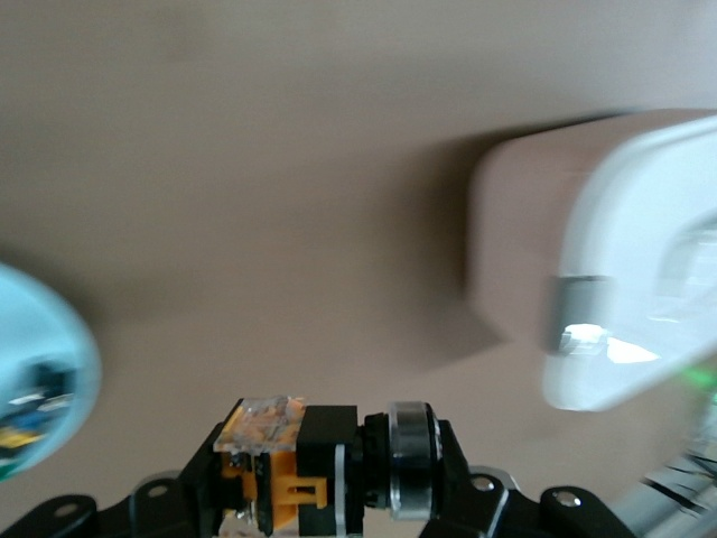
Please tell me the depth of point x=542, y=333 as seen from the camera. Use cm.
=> Around 33.0 cm
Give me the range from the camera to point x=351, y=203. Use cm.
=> Around 36.6 cm
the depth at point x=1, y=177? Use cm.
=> Around 25.7 cm
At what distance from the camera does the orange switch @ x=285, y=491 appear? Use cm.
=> Around 12.0 cm
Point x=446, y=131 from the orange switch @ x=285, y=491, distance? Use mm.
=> Around 333 mm
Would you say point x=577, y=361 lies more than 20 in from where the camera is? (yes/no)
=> No
